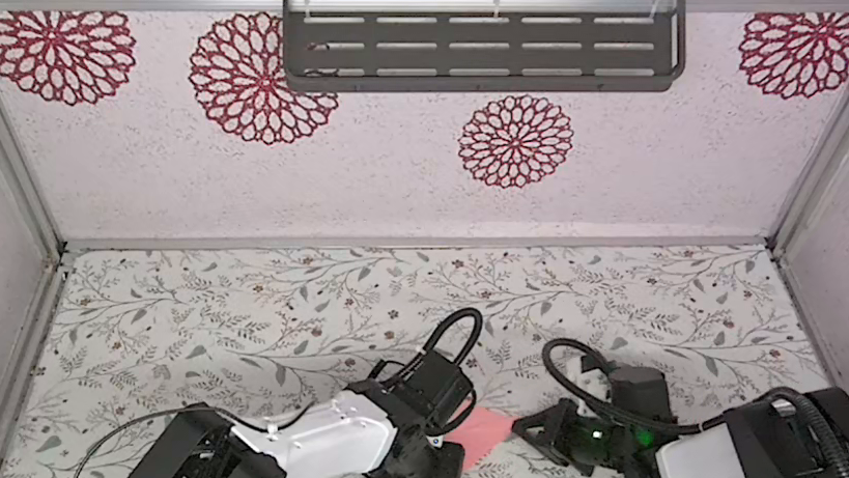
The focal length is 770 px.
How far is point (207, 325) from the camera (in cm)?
113.9
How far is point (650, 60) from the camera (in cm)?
95.4
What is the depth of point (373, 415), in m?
0.69
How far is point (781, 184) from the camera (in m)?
1.20
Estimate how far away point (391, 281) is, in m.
1.19
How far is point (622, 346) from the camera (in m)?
1.12
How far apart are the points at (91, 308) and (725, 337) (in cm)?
94.1
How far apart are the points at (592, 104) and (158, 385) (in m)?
0.73
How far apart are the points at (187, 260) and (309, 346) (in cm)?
26.3
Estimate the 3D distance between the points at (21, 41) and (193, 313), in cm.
42.8
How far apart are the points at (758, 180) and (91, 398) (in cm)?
104.3
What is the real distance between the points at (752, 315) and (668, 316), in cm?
12.7
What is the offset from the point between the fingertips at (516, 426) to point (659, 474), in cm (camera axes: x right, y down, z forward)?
10.3, 1.3, -24.5
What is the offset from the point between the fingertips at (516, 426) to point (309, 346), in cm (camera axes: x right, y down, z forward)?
-28.4, -10.2, 9.2
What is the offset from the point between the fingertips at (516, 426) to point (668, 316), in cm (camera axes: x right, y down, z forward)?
24.8, -14.6, 12.9
